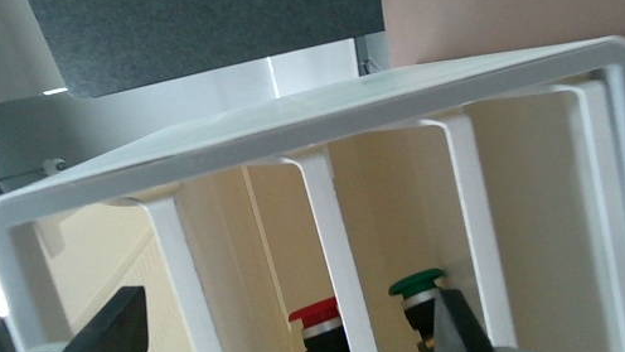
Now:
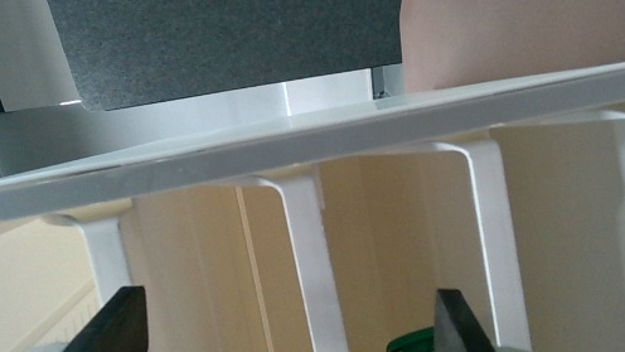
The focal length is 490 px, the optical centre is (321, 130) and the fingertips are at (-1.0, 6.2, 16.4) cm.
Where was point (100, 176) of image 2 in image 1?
[158, 165]
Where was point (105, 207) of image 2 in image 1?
[160, 189]
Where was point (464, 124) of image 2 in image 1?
[441, 104]
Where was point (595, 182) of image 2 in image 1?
[552, 141]
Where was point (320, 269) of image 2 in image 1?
[334, 226]
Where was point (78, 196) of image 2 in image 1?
[140, 182]
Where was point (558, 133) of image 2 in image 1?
[518, 102]
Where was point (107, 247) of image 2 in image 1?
[168, 220]
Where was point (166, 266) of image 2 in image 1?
[205, 233]
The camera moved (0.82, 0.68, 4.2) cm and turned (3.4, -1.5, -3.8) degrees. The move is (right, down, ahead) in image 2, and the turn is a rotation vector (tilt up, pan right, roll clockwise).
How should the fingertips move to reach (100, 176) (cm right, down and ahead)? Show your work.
Match in image 1: (158, 165)
Lens distortion: small
With the camera's turn undone = (158, 165) rotated by (-3.4, 1.5, 3.8) degrees = (168, 183)
Disparity in x = 168 - 100 = 68 px
Pixels from centre = 168 - 321 = -153 px
Depth = (focal length * move right - pixels from centre * move ahead) / disparity = (490 * 0.82 - (-153) * 4.2) / 68 = (401.8 - (-642.6)) / 68 = 1044.4 / 68 = 15.4 cm
Right of the camera = (x - centre x) * depth / focal length = (100 - 321) * 15.4 / 490 = -6.9 cm
Down from the camera = (y - centre y) * depth / focal length = (176 - 130) * 15.4 / 490 = 1.4 cm
From the fingertips = (right, down, depth) - fingertips = (-6.9, 1.4, 15.4) - (-1.0, 6.2, 16.4) = (-5.9, -4.8, -1.0) cm
Between the fingers? no
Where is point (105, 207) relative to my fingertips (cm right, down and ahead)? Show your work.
Match in image 1: (160, 189)
Lens distortion: small
With the camera's turn undone = (160, 189) rotated by (-3.4, 1.5, 3.8) degrees = (168, 208)
Disparity in x = 168 - 105 = 63 px
Pixels from centre = 168 - 321 = -153 px
Depth = (focal length * move right - pixels from centre * move ahead) / disparity = (490 * 0.82 - (-153) * 4.2) / 63 = (401.8 - (-642.6)) / 63 = 1044.4 / 63 = 16.6 cm
Right of the camera = (x - centre x) * depth / focal length = (105 - 321) * 16.6 / 490 = -7.3 cm
Down from the camera = (y - centre y) * depth / focal length = (207 - 130) * 16.6 / 490 = 2.6 cm
From the fingertips = (right, down, depth) - fingertips = (-7.3, 2.6, 16.6) - (-1.0, 6.2, 16.4) = (-6.3, -3.6, 0.2) cm
Between the fingers? no
